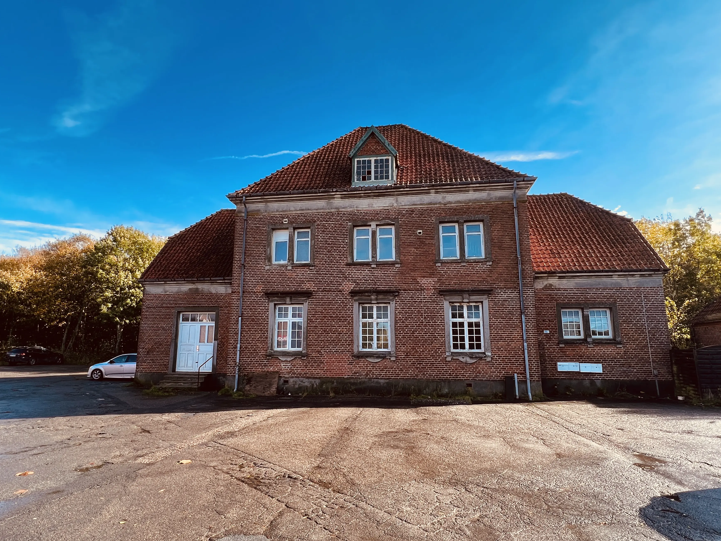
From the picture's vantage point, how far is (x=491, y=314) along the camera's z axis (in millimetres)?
14692

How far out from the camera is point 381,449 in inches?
287

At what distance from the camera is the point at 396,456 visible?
6918 millimetres

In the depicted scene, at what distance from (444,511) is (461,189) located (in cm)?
1254

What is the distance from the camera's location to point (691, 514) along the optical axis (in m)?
4.73

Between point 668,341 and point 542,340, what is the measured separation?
435 cm

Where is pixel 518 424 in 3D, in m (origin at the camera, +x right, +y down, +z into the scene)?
(3.74, 3.65, 9.75)

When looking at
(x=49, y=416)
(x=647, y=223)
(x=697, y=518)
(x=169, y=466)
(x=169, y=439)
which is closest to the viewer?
(x=697, y=518)

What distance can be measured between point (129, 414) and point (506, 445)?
31.4ft

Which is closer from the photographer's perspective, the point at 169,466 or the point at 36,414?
the point at 169,466

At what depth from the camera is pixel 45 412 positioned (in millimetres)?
10935

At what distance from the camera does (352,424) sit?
9475 mm

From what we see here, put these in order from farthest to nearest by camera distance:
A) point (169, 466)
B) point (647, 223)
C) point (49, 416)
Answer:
1. point (647, 223)
2. point (49, 416)
3. point (169, 466)

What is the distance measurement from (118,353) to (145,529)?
118 ft

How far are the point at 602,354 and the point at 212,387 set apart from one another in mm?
14917

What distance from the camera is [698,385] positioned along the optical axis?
46.0 feet

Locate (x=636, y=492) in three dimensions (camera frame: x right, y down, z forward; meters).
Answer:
(3.57, 2.87, 5.37)

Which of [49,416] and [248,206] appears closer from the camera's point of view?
[49,416]

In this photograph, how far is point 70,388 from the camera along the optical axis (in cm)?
1662

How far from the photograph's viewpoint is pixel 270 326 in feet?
50.9

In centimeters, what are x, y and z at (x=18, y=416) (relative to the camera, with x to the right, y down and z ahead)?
(-905, 386, 1035)

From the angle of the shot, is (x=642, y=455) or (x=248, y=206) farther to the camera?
(x=248, y=206)

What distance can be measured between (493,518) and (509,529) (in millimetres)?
277
